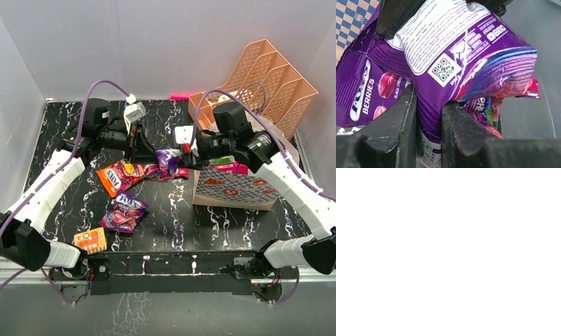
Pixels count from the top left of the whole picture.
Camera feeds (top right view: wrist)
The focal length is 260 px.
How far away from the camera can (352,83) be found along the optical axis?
0.542 ft

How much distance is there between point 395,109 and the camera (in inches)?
4.10

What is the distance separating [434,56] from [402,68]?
0.100ft

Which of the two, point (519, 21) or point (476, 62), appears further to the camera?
point (519, 21)

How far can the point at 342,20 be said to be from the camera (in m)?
0.292

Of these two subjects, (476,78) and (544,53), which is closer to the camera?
(476,78)

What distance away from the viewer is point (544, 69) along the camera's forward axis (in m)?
0.704

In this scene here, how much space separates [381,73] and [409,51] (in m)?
0.038

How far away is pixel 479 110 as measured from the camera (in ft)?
0.491

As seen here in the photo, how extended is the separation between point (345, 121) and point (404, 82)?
0.054 meters

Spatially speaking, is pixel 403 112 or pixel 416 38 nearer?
pixel 403 112

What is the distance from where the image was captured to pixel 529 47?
0.134 meters

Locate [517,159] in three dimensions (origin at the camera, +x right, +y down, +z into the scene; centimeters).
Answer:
(0.8, 0.9, 3.3)

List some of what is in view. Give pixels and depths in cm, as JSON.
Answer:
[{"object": "purple foil", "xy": [476, 53], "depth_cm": 12.0}]

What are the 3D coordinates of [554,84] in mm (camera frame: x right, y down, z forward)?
(283, 0, 703)

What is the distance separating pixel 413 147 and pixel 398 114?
0.015 m

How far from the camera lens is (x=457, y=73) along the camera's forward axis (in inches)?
4.58

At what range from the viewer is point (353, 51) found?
16.5 cm
